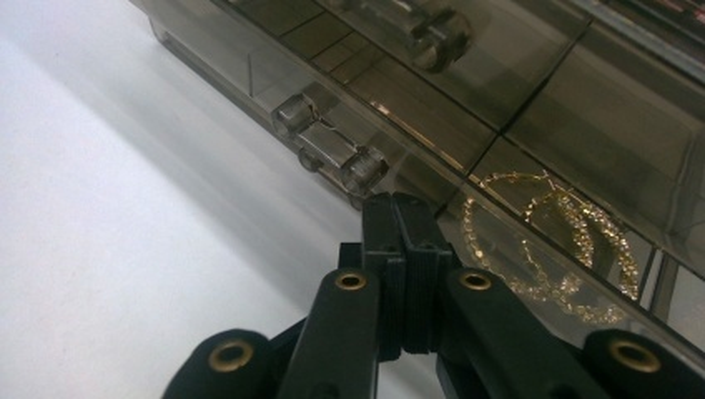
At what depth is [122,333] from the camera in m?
0.114

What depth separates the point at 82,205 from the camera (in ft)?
0.428

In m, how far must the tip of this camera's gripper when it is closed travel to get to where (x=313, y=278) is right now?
0.039

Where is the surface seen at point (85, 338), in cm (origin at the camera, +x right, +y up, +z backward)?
(-8.3, -4.3, -11.1)

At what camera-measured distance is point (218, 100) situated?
0.541 ft

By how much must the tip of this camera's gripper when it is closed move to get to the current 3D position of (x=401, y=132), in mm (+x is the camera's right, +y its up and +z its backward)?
(3, 23, 24)

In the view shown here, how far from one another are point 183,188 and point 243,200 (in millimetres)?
23

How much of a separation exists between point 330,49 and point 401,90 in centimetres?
2.7

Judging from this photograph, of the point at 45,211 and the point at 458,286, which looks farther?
the point at 45,211

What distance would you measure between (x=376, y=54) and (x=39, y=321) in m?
0.130

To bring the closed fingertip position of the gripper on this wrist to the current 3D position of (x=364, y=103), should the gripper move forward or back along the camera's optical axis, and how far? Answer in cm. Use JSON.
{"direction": "back", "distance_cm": 2.1}

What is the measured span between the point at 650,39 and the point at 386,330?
0.232ft

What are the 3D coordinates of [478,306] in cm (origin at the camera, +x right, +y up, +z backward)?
(2.2, -1.8, -6.2)

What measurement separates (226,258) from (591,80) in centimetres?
12.0

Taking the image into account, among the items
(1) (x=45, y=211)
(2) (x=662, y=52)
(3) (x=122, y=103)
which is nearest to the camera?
(2) (x=662, y=52)

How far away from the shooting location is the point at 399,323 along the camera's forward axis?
75 mm

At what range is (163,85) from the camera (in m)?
0.163

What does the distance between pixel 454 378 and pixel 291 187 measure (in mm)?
102

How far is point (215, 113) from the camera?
161mm

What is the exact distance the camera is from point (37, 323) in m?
0.111

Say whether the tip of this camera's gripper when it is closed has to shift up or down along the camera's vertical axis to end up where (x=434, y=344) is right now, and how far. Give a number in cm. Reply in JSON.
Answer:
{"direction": "down", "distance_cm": 2.4}

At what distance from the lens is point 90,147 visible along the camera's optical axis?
142 mm

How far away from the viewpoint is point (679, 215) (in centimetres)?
7.6

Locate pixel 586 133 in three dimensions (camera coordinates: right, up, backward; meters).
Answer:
(0.050, 0.014, -0.078)

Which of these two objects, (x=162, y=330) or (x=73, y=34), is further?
(x=73, y=34)

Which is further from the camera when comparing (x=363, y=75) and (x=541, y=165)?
(x=363, y=75)

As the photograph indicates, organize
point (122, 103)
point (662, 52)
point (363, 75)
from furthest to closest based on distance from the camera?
point (122, 103) → point (363, 75) → point (662, 52)
